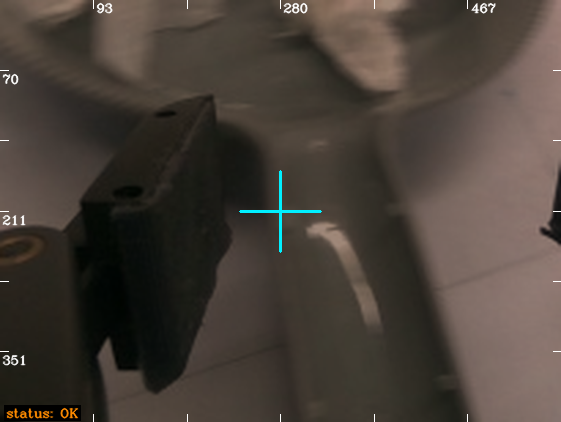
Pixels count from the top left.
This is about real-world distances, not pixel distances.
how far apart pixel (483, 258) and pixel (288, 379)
roughly 2.3 inches

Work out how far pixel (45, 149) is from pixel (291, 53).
roughly 2.5 inches

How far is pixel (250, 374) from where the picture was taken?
roughly 5.3 inches

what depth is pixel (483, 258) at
roughly 5.9 inches

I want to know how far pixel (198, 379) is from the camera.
roughly 5.2 inches

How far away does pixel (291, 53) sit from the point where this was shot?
roughly 5.4 inches

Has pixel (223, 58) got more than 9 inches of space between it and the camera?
nope

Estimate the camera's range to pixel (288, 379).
roughly 5.3 inches

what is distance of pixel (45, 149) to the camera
roughly 6.0 inches

